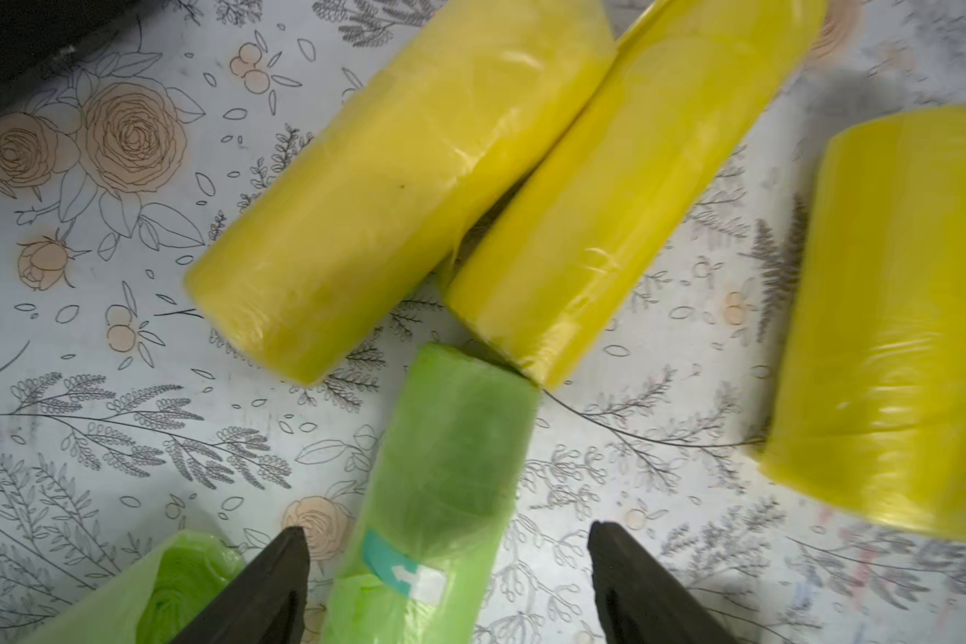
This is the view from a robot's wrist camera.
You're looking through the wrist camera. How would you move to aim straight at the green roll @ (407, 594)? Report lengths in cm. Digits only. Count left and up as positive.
1.1, -2.5
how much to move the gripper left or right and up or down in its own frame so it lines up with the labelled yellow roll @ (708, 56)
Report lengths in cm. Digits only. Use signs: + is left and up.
-7.6, 10.6
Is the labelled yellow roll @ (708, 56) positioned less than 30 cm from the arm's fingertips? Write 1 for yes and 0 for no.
1
